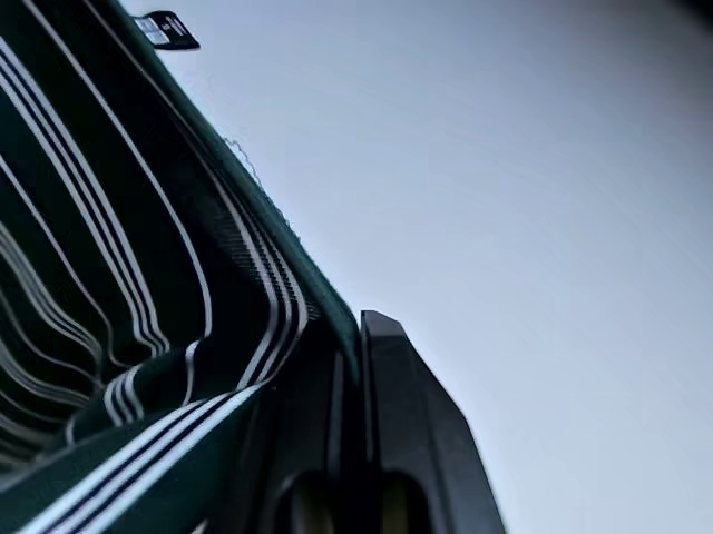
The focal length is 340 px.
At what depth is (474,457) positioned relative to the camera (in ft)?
0.189

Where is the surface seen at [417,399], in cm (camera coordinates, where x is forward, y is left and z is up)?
(6.3, -1.1, -2.1)

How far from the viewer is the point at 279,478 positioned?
2.21 inches

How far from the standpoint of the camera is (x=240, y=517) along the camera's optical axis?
0.165 feet

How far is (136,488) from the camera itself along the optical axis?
6.1cm

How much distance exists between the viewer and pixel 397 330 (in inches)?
3.01

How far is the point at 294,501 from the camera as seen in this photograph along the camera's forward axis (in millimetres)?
56

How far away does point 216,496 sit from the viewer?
6.4 centimetres

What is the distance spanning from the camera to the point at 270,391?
6.9cm

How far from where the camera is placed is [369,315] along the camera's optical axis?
8.1cm
